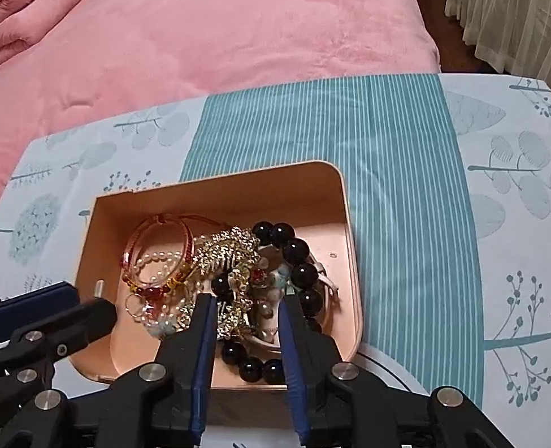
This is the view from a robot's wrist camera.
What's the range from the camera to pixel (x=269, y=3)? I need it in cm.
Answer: 68.0 cm.
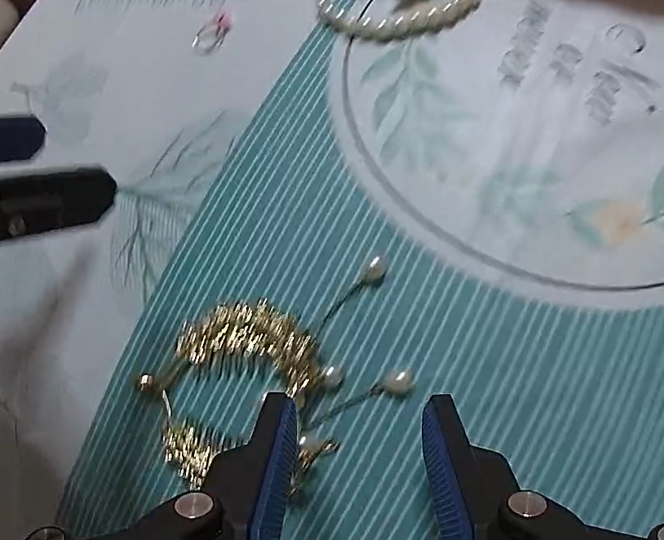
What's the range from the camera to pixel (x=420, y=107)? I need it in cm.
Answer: 18.6 cm.
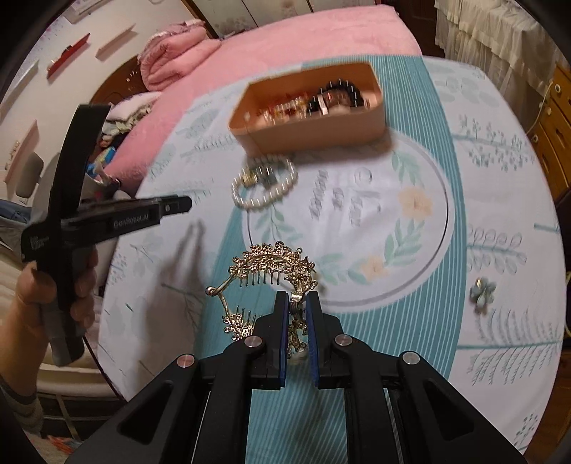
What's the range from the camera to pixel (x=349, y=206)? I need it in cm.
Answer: 18.9 cm.
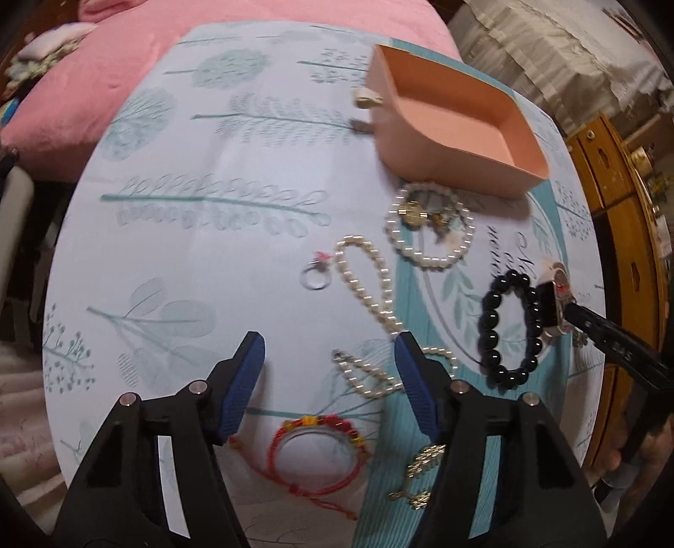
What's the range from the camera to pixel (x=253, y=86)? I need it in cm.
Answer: 19.6 cm.
